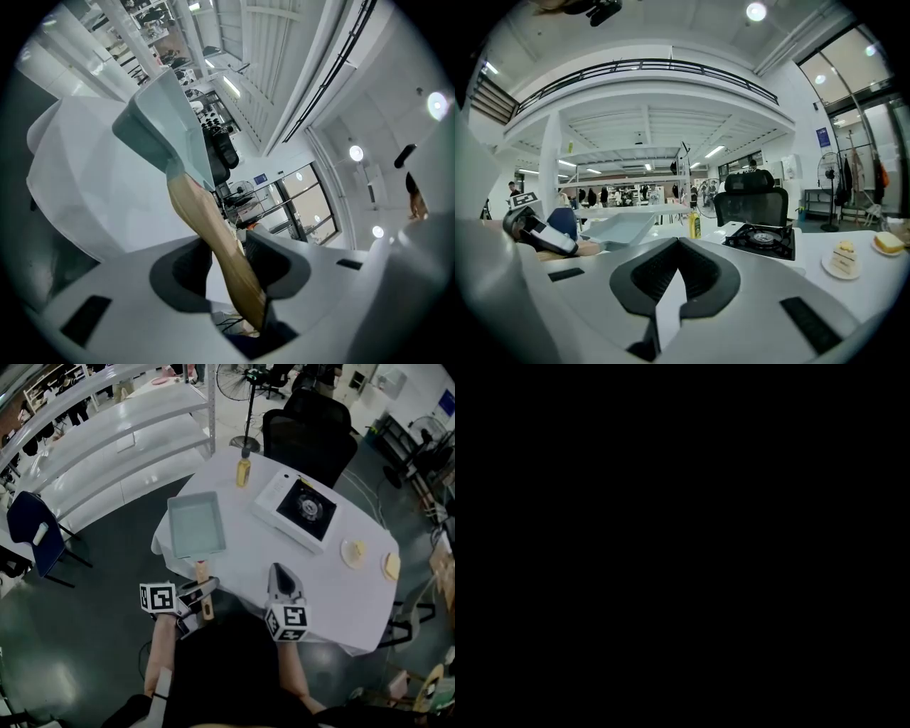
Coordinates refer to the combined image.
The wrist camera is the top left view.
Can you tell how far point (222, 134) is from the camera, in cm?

Approx. 80.1 centimetres

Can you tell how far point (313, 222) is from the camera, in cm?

Approx. 356.9 centimetres

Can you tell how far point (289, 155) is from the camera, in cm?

Approx. 375.2 centimetres

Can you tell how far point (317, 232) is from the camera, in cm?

Approx. 349.8 centimetres

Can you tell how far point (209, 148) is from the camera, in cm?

Approx. 84.6 centimetres

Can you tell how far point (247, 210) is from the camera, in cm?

Approx. 350.7 centimetres

